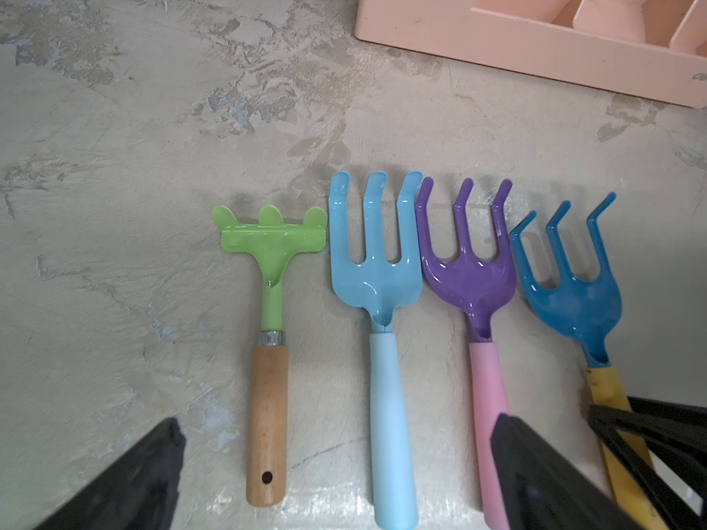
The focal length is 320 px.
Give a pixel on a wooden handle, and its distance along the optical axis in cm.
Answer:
[269, 352], 19.0 cm

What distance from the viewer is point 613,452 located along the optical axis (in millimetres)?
205

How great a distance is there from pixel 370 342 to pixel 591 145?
0.25 meters

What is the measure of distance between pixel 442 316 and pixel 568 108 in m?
0.21

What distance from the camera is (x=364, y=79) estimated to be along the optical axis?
0.854 ft

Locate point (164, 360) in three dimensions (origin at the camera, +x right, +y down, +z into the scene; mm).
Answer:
(-120, 57, 199)

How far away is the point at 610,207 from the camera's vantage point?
0.27m

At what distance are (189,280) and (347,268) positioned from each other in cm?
10.7

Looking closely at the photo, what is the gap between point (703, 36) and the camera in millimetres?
285

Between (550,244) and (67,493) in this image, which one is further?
(550,244)

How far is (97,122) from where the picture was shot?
0.739ft

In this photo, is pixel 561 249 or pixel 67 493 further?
pixel 561 249

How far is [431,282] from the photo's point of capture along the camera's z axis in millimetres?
227

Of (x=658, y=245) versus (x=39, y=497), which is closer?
(x=39, y=497)

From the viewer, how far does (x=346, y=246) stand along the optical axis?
0.740 ft

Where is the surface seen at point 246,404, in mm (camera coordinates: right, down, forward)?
(-68, 82, 200)

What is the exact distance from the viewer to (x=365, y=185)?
0.24 m

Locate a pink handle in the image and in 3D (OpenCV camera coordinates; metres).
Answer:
(489,405), at (0.084, 0.082, 0.205)

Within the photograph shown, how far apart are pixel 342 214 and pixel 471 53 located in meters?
0.17
